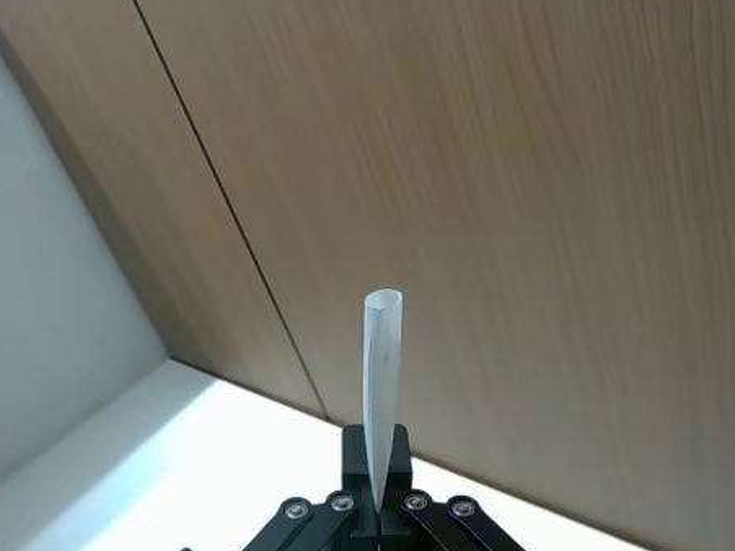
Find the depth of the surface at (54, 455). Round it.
approx. 31 in
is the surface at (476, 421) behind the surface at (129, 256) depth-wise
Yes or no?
no
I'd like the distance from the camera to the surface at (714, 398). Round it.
approx. 14 in
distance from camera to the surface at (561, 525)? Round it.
approx. 19 in
